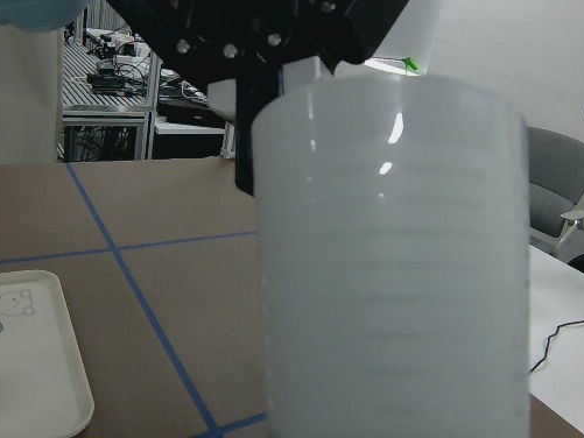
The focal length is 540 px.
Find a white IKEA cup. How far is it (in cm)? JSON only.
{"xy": [391, 176], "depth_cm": 11.0}
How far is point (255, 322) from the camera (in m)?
0.75
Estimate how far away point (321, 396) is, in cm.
11.0
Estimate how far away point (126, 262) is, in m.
0.84
